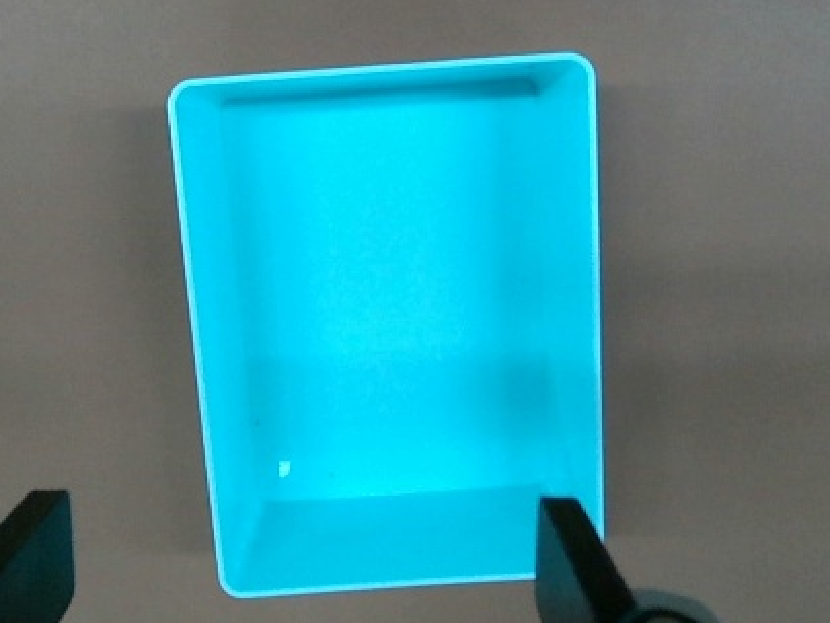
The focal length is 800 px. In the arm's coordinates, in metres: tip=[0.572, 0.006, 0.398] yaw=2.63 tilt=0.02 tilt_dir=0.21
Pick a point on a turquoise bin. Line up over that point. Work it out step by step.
Turquoise bin: pixel (389, 221)
Going straight down, the gripper lands at: (350, 236)
Error right in the image ≈ 0.027 m
Error up in the image ≈ 0.011 m
Image right, in the arm's axes = (cos(yaw), sin(yaw)) = (cos(2.63), sin(2.63)) = (-0.872, 0.490)
Image up, in the arm's axes = (-sin(yaw), cos(yaw)) = (-0.490, -0.872)
Move = error right · image right + error up · image up = 0.027 · (-0.872, 0.490) + 0.011 · (-0.490, -0.872) = (-0.029, 0.004) m
New position = tip + move = (0.572, 0.006) + (-0.029, 0.004) = (0.543, 0.010) m
Distance to move = √((-0.029)² + 0.004²) = 0.029 m
Already lined up (within 0.02 m)? 0.029 ≥ 0.02, so no
